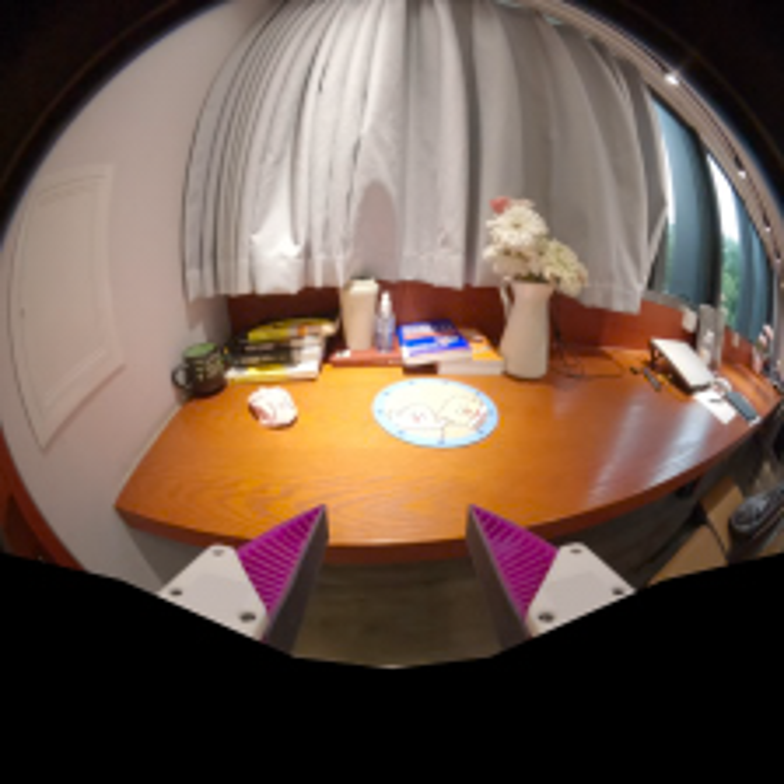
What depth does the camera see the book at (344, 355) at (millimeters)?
The book at (344, 355) sits about 688 mm away.
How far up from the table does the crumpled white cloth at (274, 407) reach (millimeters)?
I'd say 39 mm.
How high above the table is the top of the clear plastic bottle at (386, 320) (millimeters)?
It reaches 139 mm.
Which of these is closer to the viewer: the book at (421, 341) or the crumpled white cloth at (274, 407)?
The nearer one is the crumpled white cloth.
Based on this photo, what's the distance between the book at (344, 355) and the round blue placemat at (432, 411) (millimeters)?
Estimated: 263 mm.
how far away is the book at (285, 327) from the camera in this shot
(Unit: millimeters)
663 mm from the camera.
